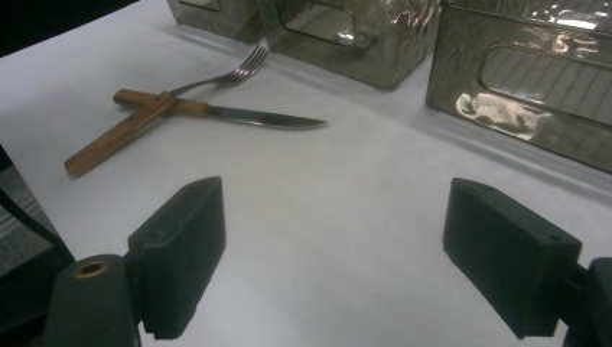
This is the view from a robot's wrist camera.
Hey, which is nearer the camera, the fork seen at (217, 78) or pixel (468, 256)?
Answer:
pixel (468, 256)
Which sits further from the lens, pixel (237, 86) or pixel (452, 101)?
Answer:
pixel (237, 86)
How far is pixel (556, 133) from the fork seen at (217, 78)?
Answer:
approximately 10.5in
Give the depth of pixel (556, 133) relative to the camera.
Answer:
approximately 7.4in
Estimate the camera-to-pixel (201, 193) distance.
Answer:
approximately 3.4in
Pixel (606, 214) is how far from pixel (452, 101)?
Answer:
approximately 4.2in
